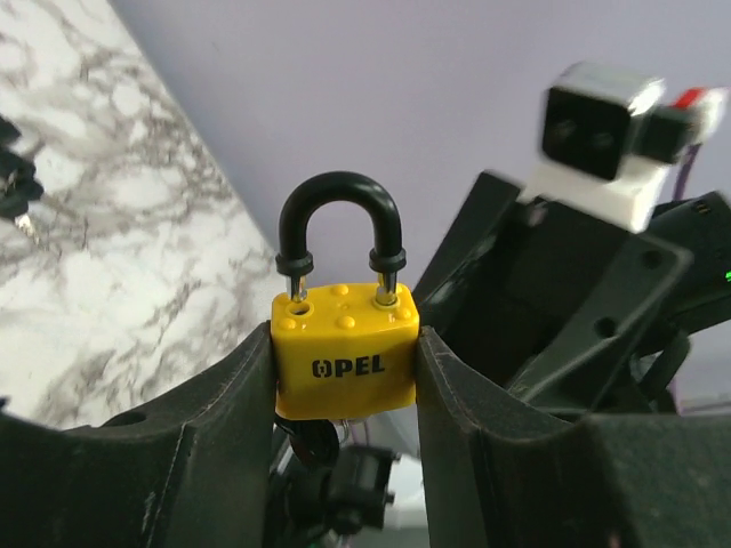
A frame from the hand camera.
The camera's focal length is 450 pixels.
Could a parallel gripper set to 20 millimetres close around the padlock at (344,337)?
(A) No (B) Yes
Answer: A
